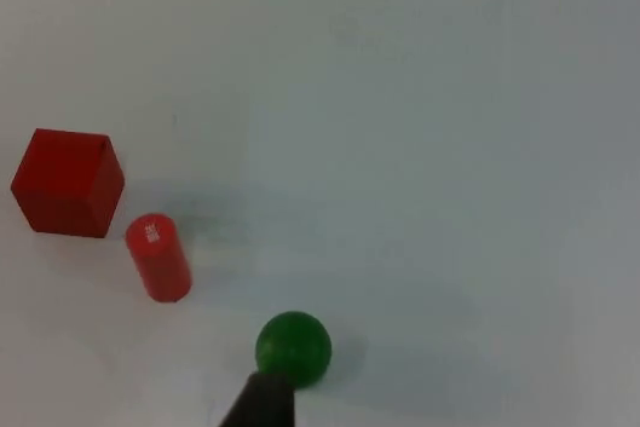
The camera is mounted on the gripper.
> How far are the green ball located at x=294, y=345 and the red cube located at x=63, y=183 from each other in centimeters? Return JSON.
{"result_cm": 17.6}
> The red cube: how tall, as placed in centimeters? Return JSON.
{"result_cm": 5.2}
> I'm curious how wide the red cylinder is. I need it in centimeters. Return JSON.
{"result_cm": 2.7}
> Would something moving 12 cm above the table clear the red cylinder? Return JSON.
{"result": true}
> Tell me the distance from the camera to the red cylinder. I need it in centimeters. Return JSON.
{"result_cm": 41.8}
